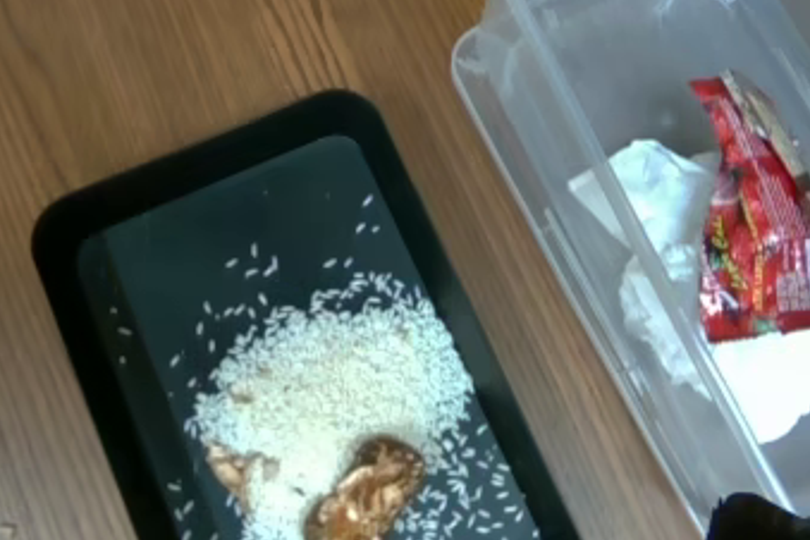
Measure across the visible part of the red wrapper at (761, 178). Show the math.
Actual span ~ 12.8 cm
Edge pixels: (747, 81), (784, 330)
Apparent span = sqrt((784 - 747)**2 + (330 - 81)**2) = 252 px
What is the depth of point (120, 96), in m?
0.435
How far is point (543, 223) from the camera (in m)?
0.425
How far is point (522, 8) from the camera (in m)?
0.338
